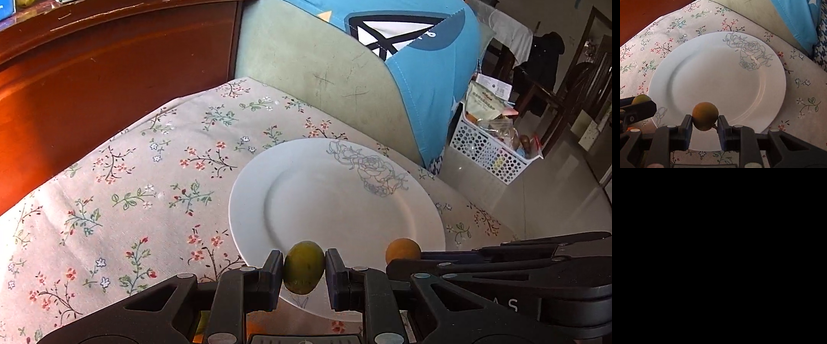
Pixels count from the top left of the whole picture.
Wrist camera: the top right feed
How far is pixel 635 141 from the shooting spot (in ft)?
0.233

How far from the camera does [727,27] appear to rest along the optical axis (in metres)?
0.311

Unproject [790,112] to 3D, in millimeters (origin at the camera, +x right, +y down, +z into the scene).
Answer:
(87, 37, 202)

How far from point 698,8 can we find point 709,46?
0.501ft

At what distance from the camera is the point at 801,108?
0.664 ft

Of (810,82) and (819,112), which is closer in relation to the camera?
(819,112)

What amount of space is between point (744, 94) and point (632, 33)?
0.327m

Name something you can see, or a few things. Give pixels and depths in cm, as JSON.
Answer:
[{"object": "plate", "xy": [751, 86], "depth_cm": 22.9}, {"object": "brown fruit", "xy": [705, 116], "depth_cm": 13.8}]

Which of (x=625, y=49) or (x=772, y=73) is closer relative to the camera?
(x=772, y=73)

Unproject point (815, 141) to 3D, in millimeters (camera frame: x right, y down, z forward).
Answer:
(115, 70, 174)

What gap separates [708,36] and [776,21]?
0.124 meters

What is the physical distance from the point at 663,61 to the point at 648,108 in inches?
5.48

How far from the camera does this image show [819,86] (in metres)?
0.212

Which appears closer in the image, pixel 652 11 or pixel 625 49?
pixel 625 49

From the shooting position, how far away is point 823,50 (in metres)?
0.293

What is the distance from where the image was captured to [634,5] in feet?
1.051

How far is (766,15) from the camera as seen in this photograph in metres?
0.269

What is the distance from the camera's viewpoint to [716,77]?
0.249 m
